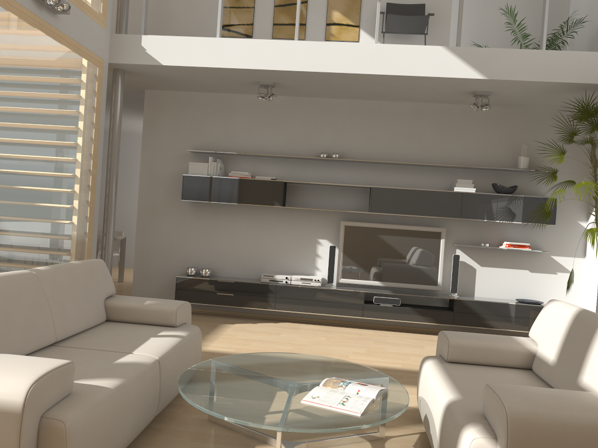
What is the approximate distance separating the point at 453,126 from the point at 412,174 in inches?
28.8

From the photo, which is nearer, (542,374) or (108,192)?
(542,374)

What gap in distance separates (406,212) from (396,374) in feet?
6.95

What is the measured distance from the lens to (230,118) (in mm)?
6327

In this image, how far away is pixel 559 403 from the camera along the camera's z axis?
6.80 ft

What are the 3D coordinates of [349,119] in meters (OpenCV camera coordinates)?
(0.60, -1.25, 6.19)

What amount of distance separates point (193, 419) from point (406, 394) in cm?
128

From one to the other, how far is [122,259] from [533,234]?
20.0ft

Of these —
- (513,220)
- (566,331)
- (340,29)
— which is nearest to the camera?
(566,331)

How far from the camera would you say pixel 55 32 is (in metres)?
4.35

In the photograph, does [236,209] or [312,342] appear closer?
[312,342]

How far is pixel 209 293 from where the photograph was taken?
606 cm

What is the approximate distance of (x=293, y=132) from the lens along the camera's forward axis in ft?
20.5

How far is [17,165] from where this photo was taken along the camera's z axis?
157 inches

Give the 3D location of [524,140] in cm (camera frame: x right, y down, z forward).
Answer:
(261, -97, 601)

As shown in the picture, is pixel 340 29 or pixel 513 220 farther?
pixel 340 29

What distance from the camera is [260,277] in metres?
6.30

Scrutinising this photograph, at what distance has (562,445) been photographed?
1.95 meters

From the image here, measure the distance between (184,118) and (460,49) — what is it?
10.8 feet

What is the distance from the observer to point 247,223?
6313mm

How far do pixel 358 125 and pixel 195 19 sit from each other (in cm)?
239

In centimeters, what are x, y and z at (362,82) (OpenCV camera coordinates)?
(66, -148, 541)

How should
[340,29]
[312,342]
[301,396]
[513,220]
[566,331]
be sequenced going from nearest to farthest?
[301,396] < [566,331] < [312,342] < [513,220] < [340,29]
